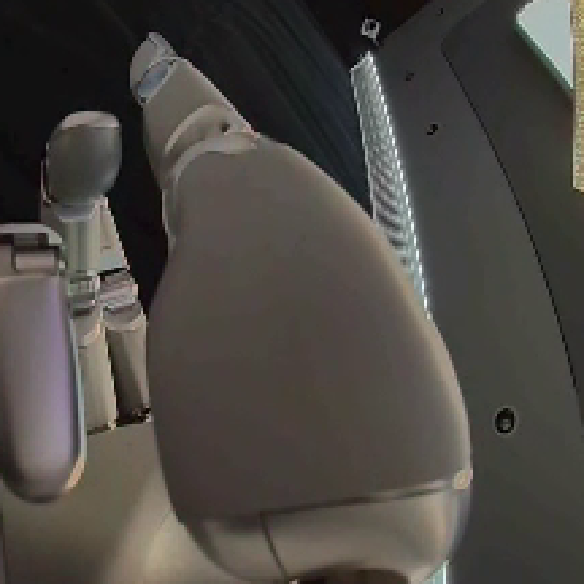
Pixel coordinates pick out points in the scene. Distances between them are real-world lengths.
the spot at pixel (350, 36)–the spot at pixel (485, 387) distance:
2.37 m
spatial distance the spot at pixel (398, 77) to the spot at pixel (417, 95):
0.29 m
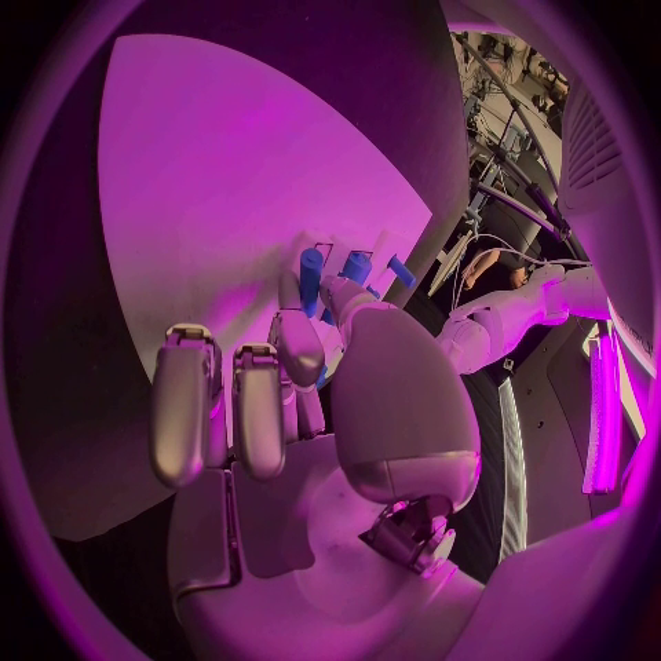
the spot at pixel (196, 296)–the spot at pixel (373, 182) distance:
0.15 m
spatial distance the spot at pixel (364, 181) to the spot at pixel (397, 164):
0.05 m
